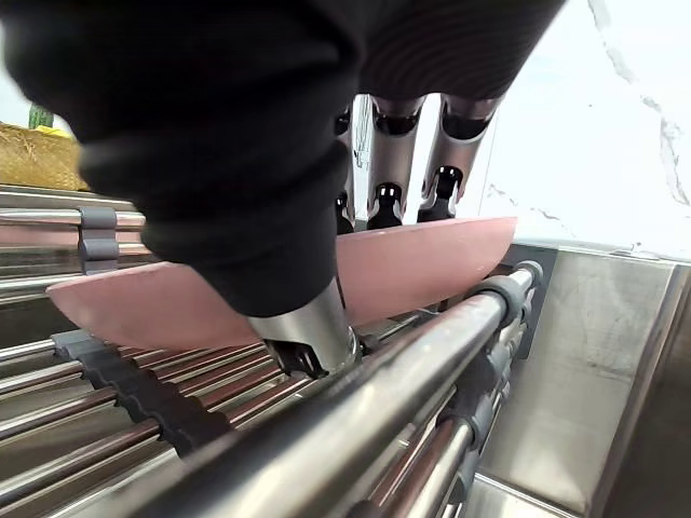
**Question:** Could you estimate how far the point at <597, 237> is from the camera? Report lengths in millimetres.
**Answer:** 342 mm

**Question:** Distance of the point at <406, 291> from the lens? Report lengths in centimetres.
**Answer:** 11.1 cm

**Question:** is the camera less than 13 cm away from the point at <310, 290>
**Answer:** yes

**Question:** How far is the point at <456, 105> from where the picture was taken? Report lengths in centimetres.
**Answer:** 10.5 cm

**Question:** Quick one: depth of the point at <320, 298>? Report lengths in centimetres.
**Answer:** 7.4 cm

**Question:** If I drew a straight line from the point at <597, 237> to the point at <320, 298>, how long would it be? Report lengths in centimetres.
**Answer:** 38.6 cm

